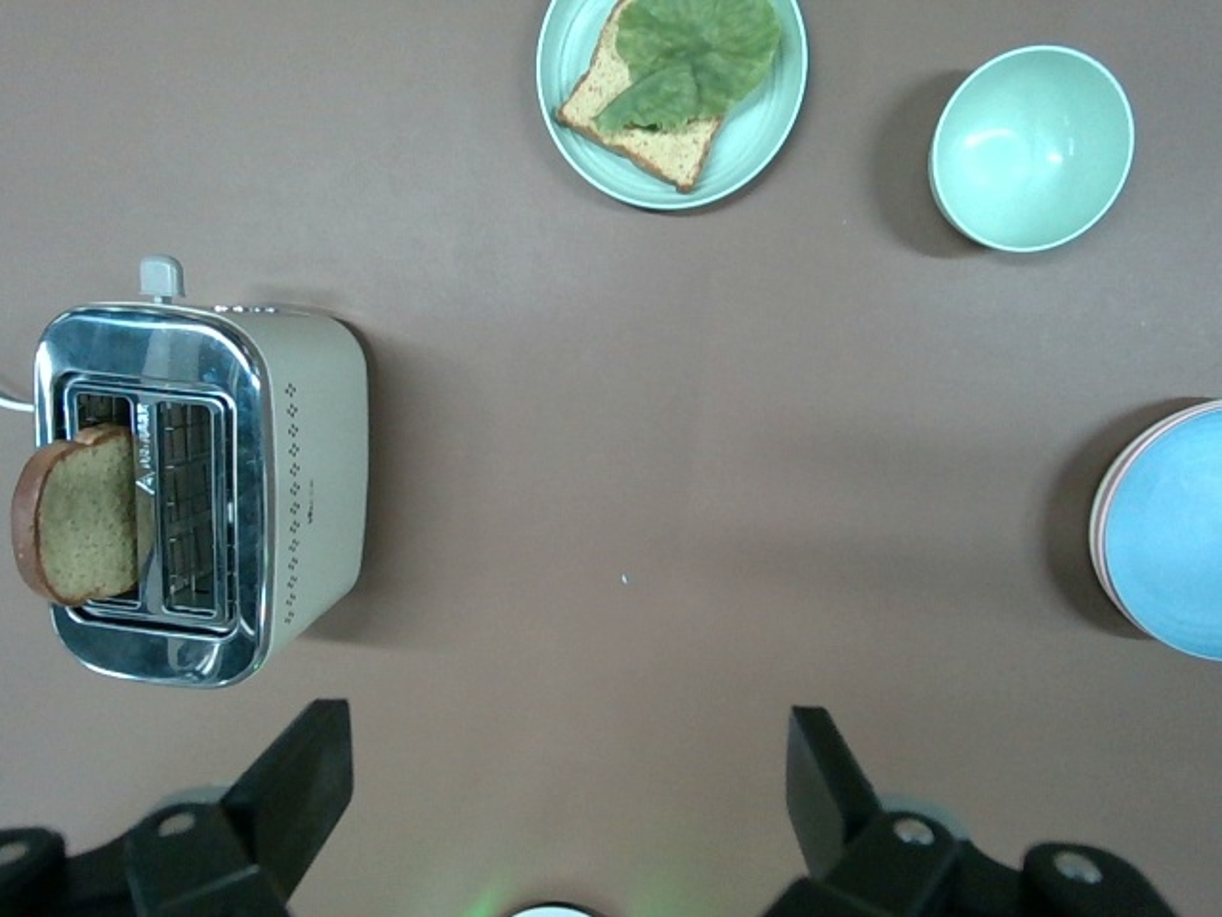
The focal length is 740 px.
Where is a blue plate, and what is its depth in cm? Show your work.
Location: (1156, 520)
Endpoints: (1156, 425), (1156, 637)
Apparent span = 637 - 425 = 212 px
Physical span ≈ 16.8 cm
Depth = focal length * physical span / apparent span = 740 * 16.8 / 212 = 58.6 cm
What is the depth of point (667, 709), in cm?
65.9
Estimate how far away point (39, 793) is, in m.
0.718
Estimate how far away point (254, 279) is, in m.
0.614
